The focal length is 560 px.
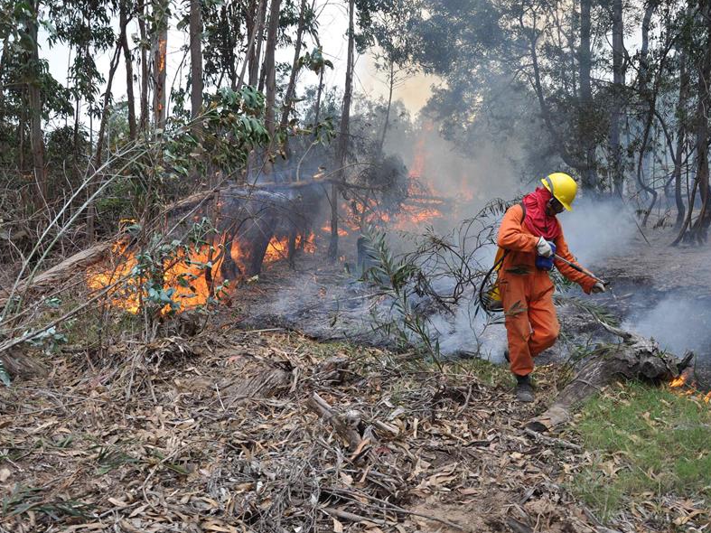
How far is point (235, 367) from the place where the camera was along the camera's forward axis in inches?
193

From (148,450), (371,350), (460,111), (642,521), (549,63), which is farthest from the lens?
(460,111)

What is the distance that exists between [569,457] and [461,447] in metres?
0.66

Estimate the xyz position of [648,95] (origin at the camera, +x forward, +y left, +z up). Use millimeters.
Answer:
(12066, -6372, 3725)

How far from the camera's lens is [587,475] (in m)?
3.14

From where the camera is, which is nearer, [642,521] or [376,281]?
[642,521]

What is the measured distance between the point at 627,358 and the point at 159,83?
6.78 metres

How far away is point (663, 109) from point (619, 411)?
13979mm

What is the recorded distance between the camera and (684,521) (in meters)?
2.72

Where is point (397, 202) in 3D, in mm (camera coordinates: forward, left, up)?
(17732, -1323, 2024)

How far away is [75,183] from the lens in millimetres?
11832

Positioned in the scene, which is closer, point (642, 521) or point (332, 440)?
point (642, 521)

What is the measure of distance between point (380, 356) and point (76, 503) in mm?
3165

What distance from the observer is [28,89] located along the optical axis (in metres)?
11.7

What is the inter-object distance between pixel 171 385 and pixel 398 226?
1618cm

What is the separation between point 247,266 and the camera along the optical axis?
11313mm

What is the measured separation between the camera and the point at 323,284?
11.7 meters

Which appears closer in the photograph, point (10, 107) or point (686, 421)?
point (686, 421)

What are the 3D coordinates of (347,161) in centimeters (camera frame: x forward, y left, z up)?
(1825, 26, 344)

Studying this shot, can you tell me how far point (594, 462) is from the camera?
10.8 ft

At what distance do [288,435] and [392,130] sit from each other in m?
30.5

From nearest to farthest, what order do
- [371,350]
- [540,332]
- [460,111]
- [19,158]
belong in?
[540,332], [371,350], [19,158], [460,111]

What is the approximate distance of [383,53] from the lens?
67.1ft
